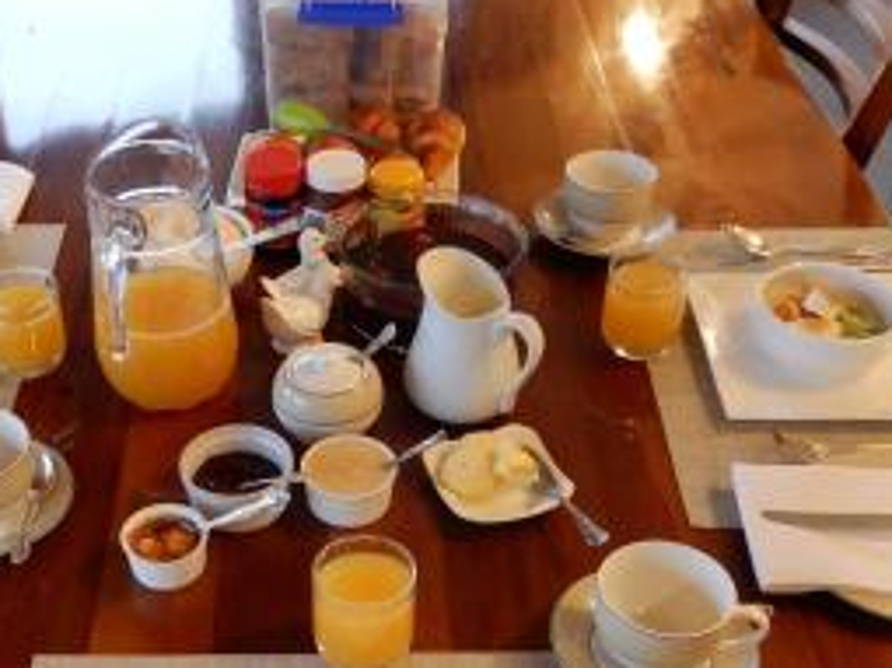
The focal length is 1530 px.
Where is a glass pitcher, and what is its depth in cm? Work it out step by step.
Pixel: (159, 271)
Edges: (141, 124), (173, 410)
Size in pixels = sqrt((173 - 141)^2 + (410 - 124)^2) = 288 px
True size: about 23.5 cm
Distance from the camera = focal length * true size / size in pixels = 1530 * 23.5 / 288 = 124.8 cm
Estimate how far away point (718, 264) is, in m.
1.401
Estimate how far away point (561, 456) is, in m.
1.207
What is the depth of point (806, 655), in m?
1.047
